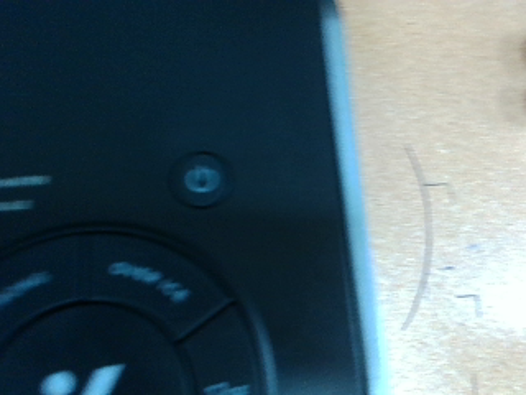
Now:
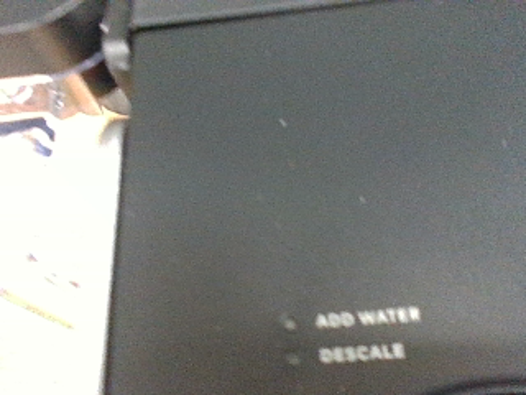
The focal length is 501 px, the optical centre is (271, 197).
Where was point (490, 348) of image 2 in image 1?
[92, 203]
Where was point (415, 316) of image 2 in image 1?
[43, 182]
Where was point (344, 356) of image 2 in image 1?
out of view
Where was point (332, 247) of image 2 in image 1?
out of view
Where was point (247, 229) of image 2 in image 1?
out of view
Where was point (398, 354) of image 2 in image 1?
[27, 208]
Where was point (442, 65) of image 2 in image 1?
out of view
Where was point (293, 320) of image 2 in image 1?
out of view
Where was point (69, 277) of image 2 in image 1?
out of view
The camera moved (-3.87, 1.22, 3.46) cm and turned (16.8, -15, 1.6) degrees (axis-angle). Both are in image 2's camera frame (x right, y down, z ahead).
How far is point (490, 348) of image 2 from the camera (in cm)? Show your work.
Same point in image 1: (92, 203)
Lens distortion: small
Corrected for the turn = (92, 203) rotated by (-16.8, 15, -1.6) degrees = (228, 354)
Shift in x = 228 − 490 = -262 px
Pixels from centre = 228 − 271 = -43 px
Depth = (focal length × move right − pixels from centre × move ahead) / shift = (501 × (-3.87) − (-43) × 3.46) / (-262) = (-1938.87 − (-148.78)) / (-262) = -1790.09 / (-262) = 6.8 cm
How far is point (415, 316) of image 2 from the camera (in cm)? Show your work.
Same point in image 1: (43, 182)
Lens distortion: small
Corrected for the turn = (43, 182) rotated by (-16.8, 15, -1.6) degrees = (185, 332)
Shift in x = 185 − 415 = -230 px
Pixels from centre = 185 − 271 = -86 px
Depth = (focal length × move right − pixels from centre × move ahead) / shift = (501 × (-3.87) − (-86) × 3.46) / (-230) = (-1938.87 − (-297.56)) / (-230) = -1641.31 / (-230) = 7.1 cm
